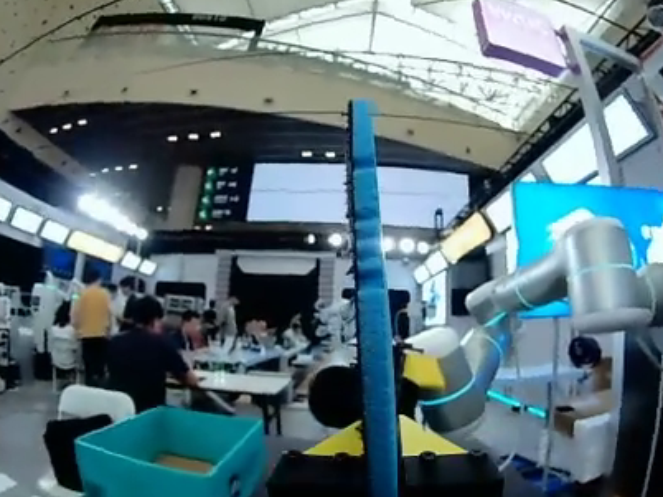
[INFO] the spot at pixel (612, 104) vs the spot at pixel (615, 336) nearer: the spot at pixel (615, 336)
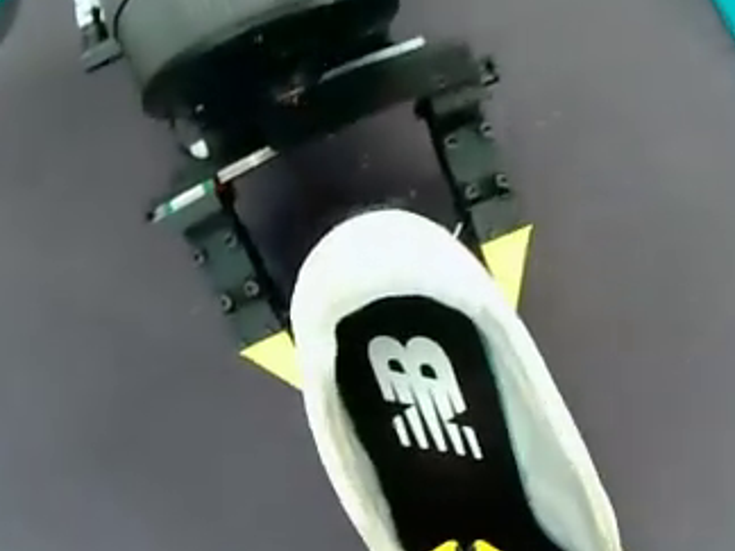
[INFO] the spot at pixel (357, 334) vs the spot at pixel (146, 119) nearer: the spot at pixel (357, 334)
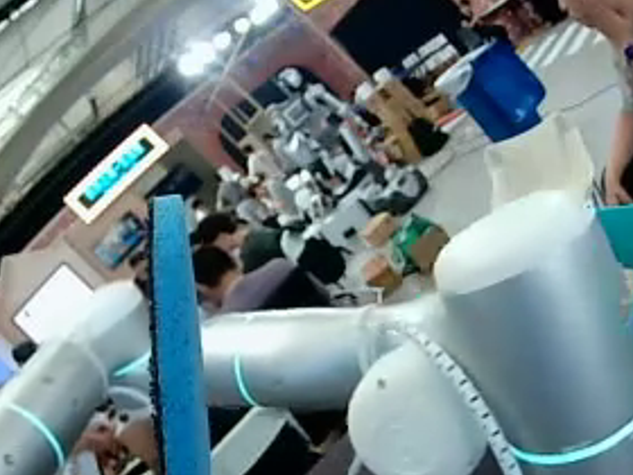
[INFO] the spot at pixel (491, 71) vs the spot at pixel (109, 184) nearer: the spot at pixel (491, 71)
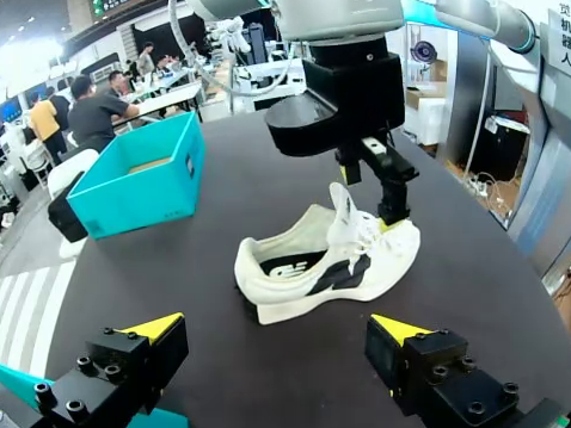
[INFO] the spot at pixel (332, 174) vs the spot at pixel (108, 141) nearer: the spot at pixel (332, 174)
